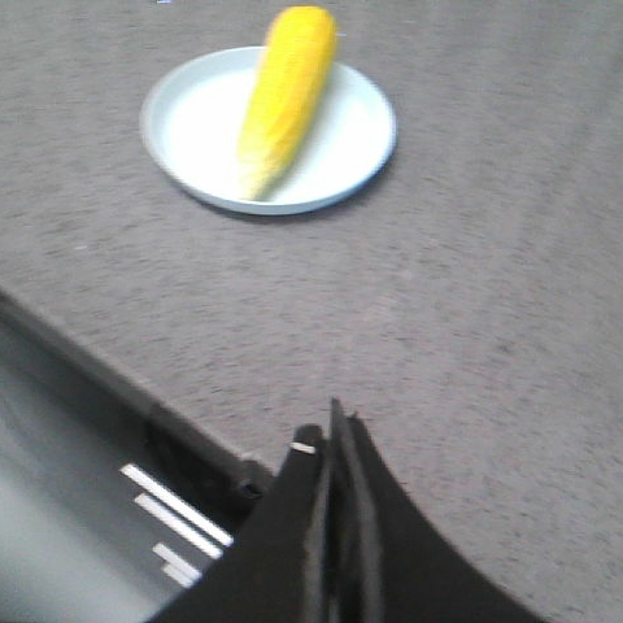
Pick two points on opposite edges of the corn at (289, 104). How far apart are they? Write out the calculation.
Real size ~ 4.5 cm
Edge pixels: (252, 93), (313, 112)
Size in pixels = sqrt((313 - 252)**2 + (112 - 93)**2) = 64 px
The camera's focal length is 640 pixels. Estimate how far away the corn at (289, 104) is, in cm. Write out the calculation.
Depth = focal length * real size / size in pixels = 640 * 4.5 / 64 = 45.0 cm
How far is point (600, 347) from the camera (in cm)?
40.1
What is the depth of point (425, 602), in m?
0.063
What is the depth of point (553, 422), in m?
0.366
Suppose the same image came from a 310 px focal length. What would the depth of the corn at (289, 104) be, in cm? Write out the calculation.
Depth = focal length * real size / size in pixels = 310 * 4.5 / 64 = 21.8 cm
